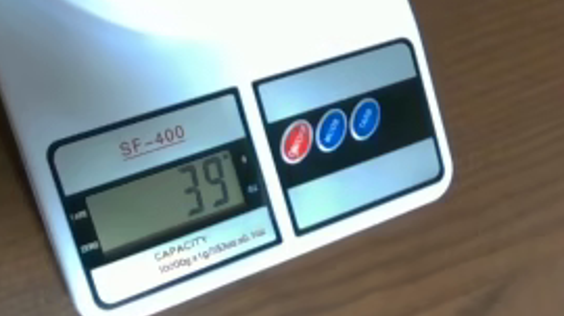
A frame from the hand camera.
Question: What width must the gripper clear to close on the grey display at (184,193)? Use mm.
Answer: Maybe 18 mm.

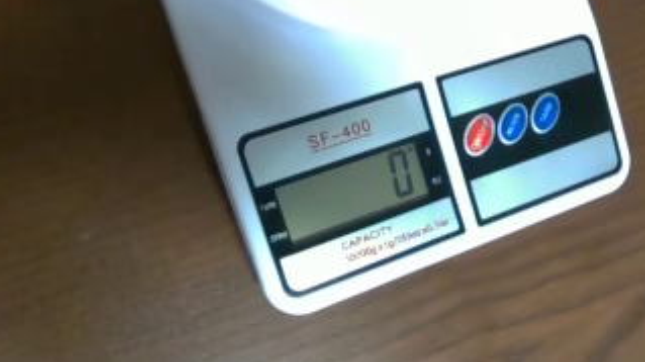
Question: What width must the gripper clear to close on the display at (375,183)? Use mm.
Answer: Maybe 19 mm.

